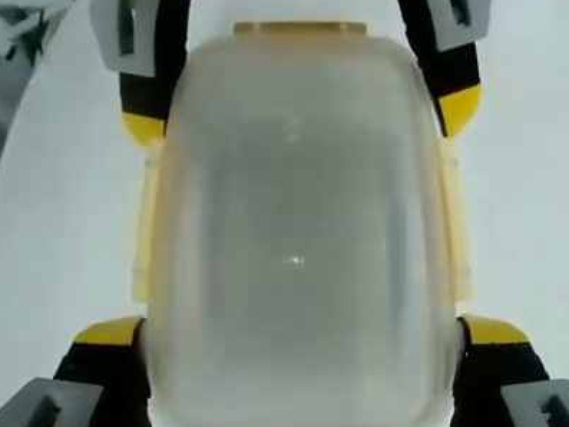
(1) What's the z-distance of point column 63, row 271 from the camera, in inches? Leave out the unit.
Solution: 6.8
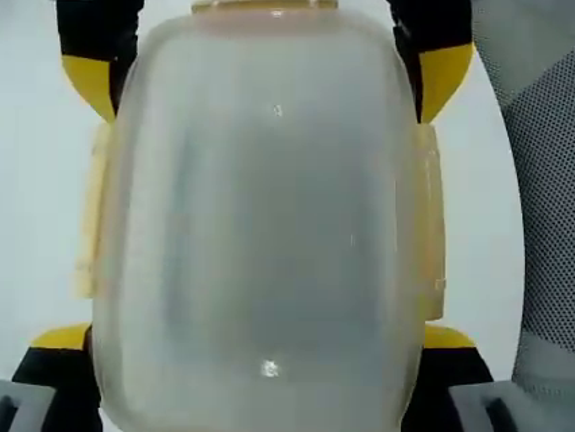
(2) What's the z-distance of point column 482, row 123 from the camera, in inches? Leave out the unit.
Solution: 6.2
